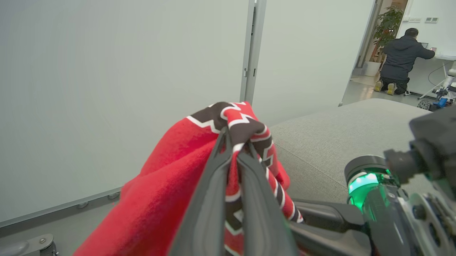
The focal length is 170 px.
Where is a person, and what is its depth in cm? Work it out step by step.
Location: (402, 60)
Opposite edges: (377, 91), (416, 41)
Size in the image = √((416 − 377)² + (91 − 41)²) = 63 px
Actual size ≈ 99.7 cm
Depth = focal length × actual size / size in the image = 170 × 99.7 / 63 = 269.0 cm
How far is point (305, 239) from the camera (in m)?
0.108
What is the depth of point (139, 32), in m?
0.482
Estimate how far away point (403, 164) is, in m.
0.082
